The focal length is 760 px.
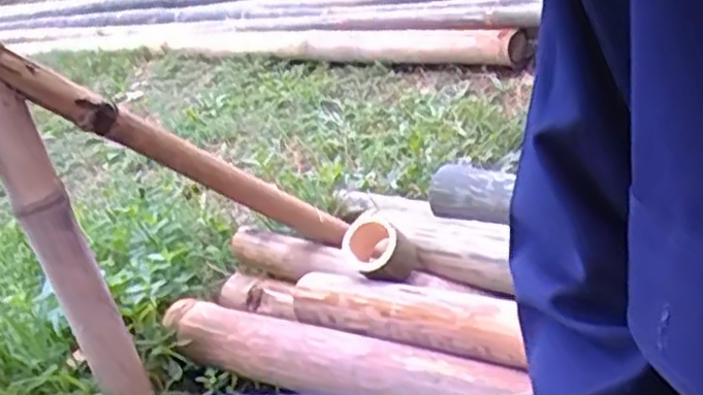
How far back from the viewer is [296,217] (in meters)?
0.99

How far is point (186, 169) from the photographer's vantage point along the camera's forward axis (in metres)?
0.88

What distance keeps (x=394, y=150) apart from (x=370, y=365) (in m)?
0.61

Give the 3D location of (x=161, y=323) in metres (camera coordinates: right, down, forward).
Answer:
(-0.243, 0.161, 0.974)

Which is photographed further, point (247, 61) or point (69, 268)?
point (247, 61)

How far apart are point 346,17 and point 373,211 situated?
1019mm

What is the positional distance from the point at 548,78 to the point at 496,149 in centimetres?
103.1

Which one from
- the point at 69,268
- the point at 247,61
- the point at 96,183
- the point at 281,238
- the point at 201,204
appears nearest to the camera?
the point at 69,268

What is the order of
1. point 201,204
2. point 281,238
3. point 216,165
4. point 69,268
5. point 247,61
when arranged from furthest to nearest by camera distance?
point 247,61
point 201,204
point 281,238
point 216,165
point 69,268

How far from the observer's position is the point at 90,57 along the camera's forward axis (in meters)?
2.20

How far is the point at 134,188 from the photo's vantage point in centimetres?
145.2

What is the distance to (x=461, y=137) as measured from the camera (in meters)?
1.38

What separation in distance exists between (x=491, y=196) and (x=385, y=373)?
0.819 ft

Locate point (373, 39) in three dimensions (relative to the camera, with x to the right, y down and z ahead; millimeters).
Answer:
(50, -364, 1753)

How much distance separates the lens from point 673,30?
0.24 metres

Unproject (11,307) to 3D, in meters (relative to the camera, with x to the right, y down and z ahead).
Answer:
(-0.433, 0.141, 0.972)

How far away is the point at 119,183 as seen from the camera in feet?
4.89

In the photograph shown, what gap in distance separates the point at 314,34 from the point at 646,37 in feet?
5.49

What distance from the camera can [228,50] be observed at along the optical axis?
1980mm

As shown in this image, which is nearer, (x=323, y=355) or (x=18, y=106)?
(x=18, y=106)

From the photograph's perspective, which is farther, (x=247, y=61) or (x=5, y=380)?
(x=247, y=61)

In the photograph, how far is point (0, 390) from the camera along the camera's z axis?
889 millimetres

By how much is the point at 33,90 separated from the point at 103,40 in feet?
5.22
